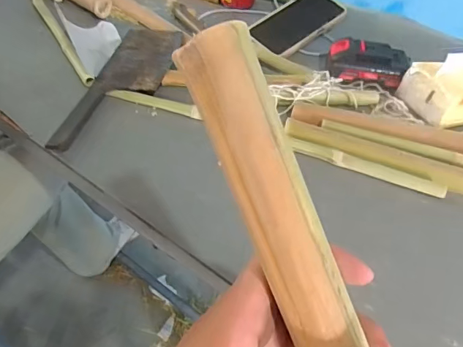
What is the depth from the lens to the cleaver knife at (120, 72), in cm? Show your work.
Edge pixels: (150, 30), (61, 152)
Real size parallel to the image plane: about 20.7 cm
Size in pixels = sqrt((150 - 61)^2 + (152 - 30)^2) = 151 px
Focal length: about 430 px
Distance = focal length * real size / size in pixels = 430 * 20.7 / 151 = 58.9 cm
